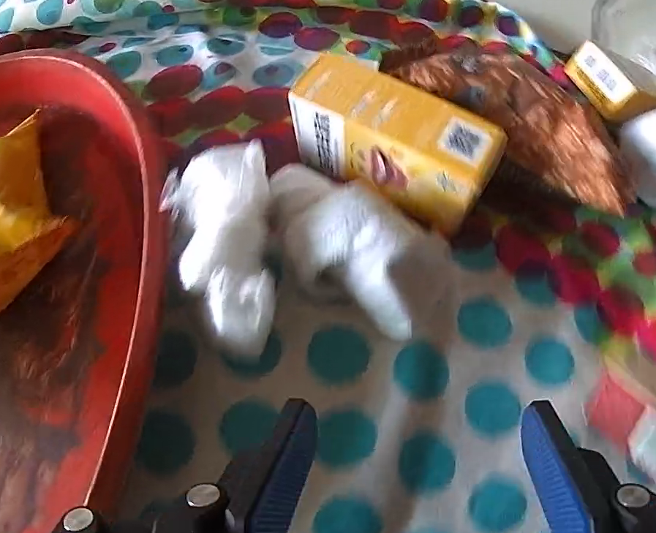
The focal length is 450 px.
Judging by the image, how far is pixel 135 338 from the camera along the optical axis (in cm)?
13.3

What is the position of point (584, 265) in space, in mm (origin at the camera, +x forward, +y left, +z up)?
(200, -128, 1)

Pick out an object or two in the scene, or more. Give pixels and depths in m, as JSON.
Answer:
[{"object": "white socks", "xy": [229, 235], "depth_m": 0.152}, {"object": "brown crinkled bag", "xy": [541, 126], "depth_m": 0.179}, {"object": "red tray", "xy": [132, 192], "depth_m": 0.205}, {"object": "polka-dot cloth", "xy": [425, 368], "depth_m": 0.172}, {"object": "yellow box", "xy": [401, 149], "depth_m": 0.167}]

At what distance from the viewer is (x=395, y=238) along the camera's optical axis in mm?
159

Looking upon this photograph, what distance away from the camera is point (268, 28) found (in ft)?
0.905

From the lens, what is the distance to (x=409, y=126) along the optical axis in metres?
0.167

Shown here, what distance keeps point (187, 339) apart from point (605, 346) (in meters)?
0.187

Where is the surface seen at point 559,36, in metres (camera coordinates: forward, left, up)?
(0.290, -0.174, 0.189)

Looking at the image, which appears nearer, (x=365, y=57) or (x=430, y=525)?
(x=430, y=525)

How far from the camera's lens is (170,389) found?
165mm

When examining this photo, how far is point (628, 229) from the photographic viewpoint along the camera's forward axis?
8.09 inches

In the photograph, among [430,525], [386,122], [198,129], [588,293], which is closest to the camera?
[430,525]

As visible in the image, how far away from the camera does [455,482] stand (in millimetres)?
152

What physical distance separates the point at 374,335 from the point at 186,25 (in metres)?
0.249

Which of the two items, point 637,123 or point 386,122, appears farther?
point 637,123

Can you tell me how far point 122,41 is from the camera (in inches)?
10.52

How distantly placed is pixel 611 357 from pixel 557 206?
86 millimetres

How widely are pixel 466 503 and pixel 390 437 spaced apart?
0.039m
